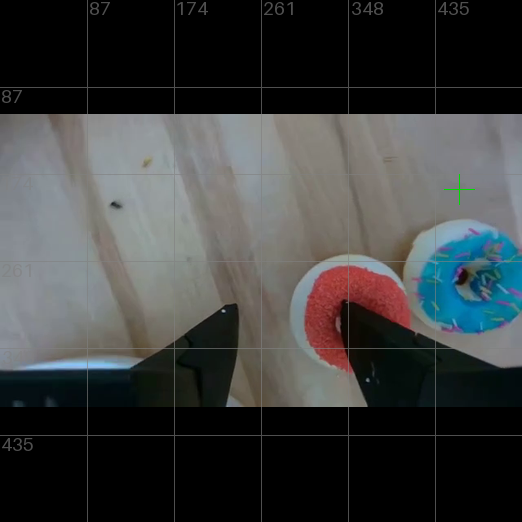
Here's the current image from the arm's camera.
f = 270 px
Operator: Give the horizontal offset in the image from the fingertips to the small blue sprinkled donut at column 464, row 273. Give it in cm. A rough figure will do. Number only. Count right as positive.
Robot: +8
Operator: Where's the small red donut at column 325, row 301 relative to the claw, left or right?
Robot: right
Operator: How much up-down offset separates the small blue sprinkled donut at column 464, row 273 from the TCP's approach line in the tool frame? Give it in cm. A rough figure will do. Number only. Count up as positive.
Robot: +1
